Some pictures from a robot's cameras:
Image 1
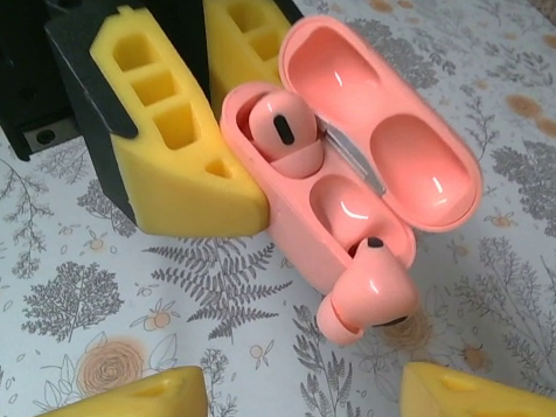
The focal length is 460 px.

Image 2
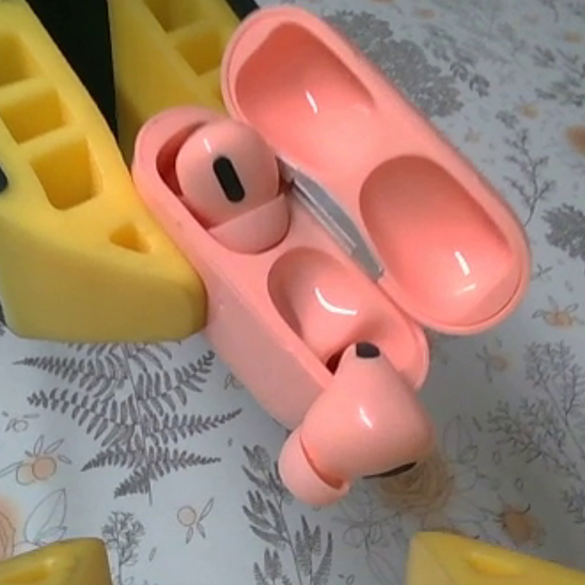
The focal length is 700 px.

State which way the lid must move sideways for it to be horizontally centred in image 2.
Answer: left
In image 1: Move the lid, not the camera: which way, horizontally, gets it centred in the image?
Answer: left
